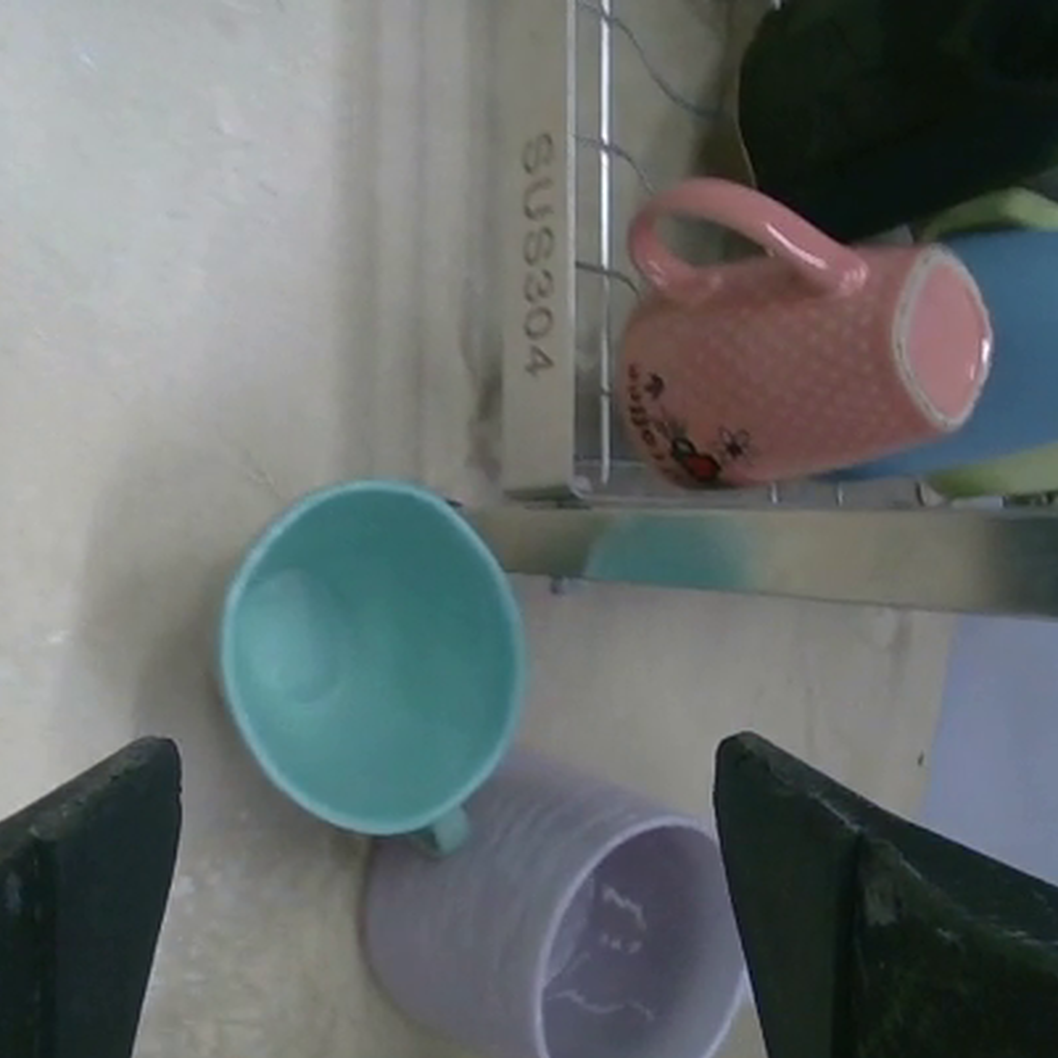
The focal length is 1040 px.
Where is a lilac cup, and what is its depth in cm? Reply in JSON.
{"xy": [536, 951], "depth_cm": 27.9}
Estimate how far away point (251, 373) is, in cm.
30.7
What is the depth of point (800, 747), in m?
0.470
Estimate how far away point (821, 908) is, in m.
0.109
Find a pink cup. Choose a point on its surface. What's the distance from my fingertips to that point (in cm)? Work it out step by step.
Where the fingertips would meet: at (444, 757), depth ~ 15.0 cm
Pink cup: at (813, 357), depth ~ 27.0 cm
Ahead = object depth - fingertip depth = 27.0 - 15.0 = 12.0 cm
Right of the fingertips ~ 9.5 cm
Down from the fingertips ~ -9.1 cm
Total distance = sqrt(ahead**2 + right**2 + down**2) = sqrt(12.0**2 + 9.5**2 + (-9.1)**2) = 17.8 cm
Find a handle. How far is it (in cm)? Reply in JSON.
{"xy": [832, 265], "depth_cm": 26.4}
